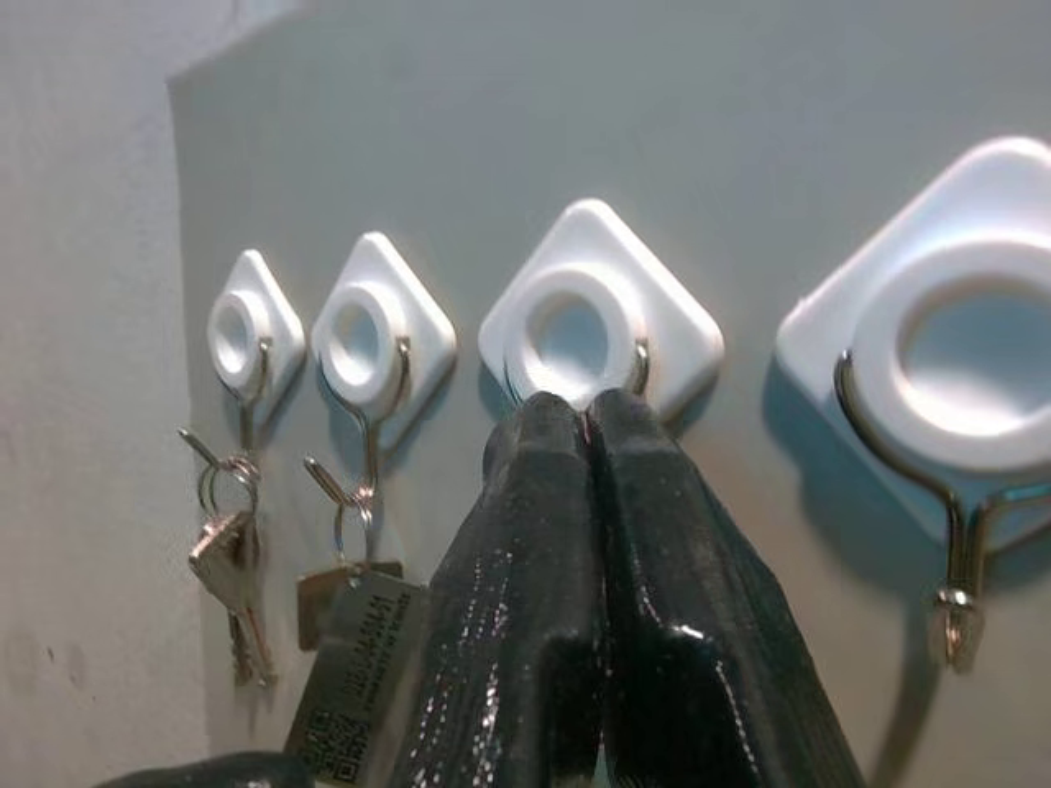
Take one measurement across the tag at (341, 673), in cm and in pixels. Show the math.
Real span ≈ 1.9 cm
Endpoints: (313, 663), (392, 691)
Apparent span = sqrt((392 - 313)^2 + (691 - 663)^2) = 84 px
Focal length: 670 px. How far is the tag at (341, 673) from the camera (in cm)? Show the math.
Distance from the camera = focal length * real span / apparent span = 670 * 1.9 / 84 = 15.2 cm
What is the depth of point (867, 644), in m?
0.097
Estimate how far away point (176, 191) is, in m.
0.236
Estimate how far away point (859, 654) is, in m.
0.098
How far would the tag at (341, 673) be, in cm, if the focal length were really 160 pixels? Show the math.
Distance from the camera = focal length * real span / apparent span = 160 * 1.9 / 84 = 3.6 cm
